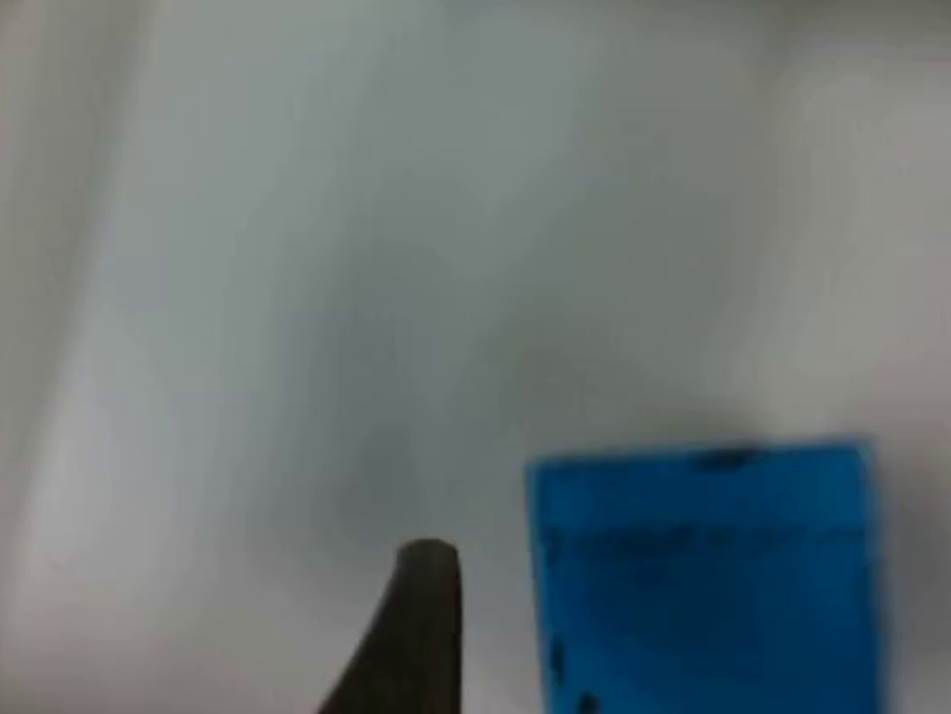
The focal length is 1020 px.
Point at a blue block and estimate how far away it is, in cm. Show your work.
Location: (704, 571)
Endpoints: (537, 593), (878, 576)
Apparent size = √((878 - 537)² + (593 - 576)²) = 341 px
Actual size ≈ 5.4 cm
Depth = focal length × actual size / apparent size = 1020 × 5.4 / 341 = 16.2 cm
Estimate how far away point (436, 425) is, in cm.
22.7
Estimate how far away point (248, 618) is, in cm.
21.9
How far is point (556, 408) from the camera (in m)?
0.228
